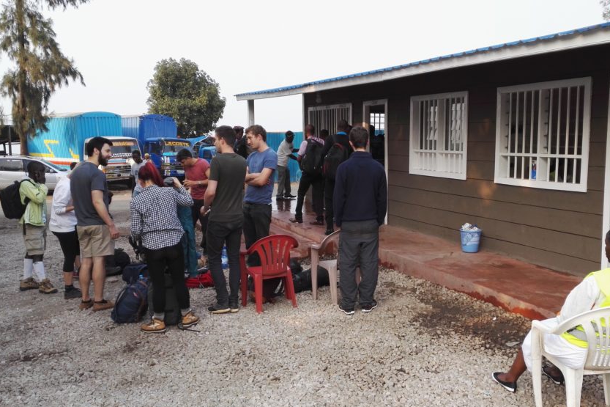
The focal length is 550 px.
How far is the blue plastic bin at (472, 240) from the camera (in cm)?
716.8
